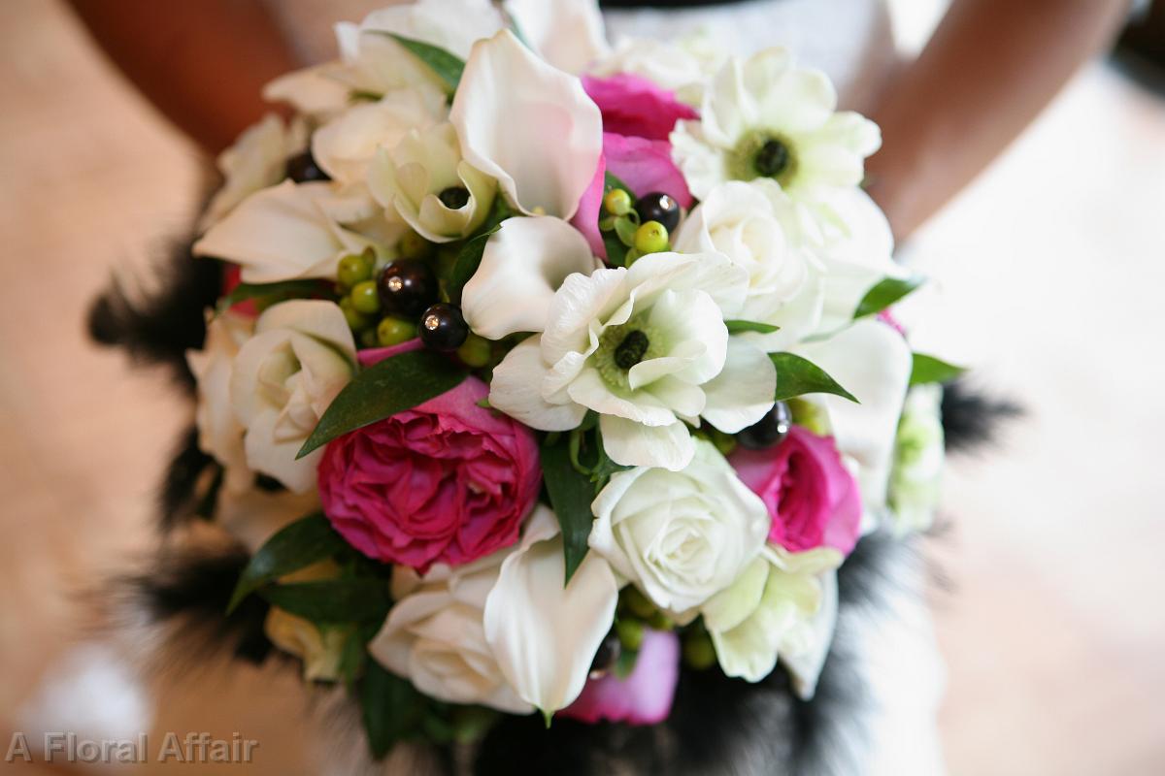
(1) For this image, determine the depth of the ruffled pink rose bloom at <431, 482>. (Unit: millimetres) No need to be exact. Spell it out.
Solution: four hundred eighteen millimetres
(2) How far into the scene is the white rose at <289, 384>, counting from the camera? (Unit: millimetres) No need to be exact. Spell it out.
Solution: four hundred twenty-six millimetres
(3) How far back from the lens is the white calla lily at <548, 616>? (Unit: millimetres) No need to be exact. Spell it out.
Solution: four hundred twenty-three millimetres
(4) Roughly how far is the green leaf at <384, 393> from the ruffled pink rose bloom at <431, 482> in the actual scene? (Unit: millimetres) No need to be exact. Spell it out.
Solution: thirty-one millimetres
